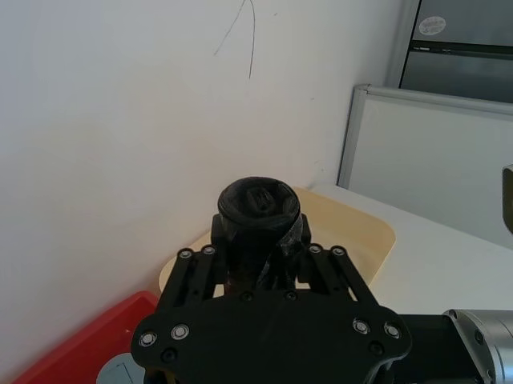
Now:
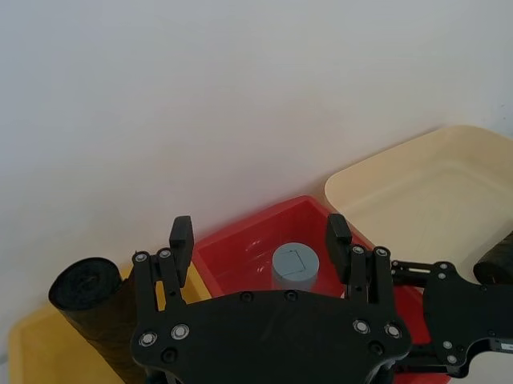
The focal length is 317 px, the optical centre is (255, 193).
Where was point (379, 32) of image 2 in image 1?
[181, 133]
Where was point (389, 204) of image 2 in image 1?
hidden
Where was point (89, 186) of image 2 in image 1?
out of view
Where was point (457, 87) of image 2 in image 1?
[273, 160]
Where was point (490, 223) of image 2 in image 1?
hidden
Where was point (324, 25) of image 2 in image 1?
[118, 137]
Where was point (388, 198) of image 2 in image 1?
hidden
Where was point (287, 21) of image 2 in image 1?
[73, 141]
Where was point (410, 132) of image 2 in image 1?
hidden
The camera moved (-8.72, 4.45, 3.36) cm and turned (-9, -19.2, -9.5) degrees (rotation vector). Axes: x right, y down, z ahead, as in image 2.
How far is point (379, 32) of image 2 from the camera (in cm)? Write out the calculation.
In image 1: (181, 133)
Lens distortion: small
Corrected for the turn = (181, 133) rotated by (9, 19.2, 9.5) degrees = (303, 78)
Parallax in x = 303 - 379 = -76 px
Pixels from centre = 303 - 255 = 48 px
Depth = (focal length × move right - pixels from centre × move ahead) / parallax = (317 × (-8.72) - 48 × 3.36) / (-76) = (-2764.24 - 161.28) / (-76) = -2925.52 / (-76) = 38.5 cm
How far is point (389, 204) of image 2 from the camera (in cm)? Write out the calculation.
In image 1: hidden, so can't triangulate
Depth by eye ≈ 54.8 cm
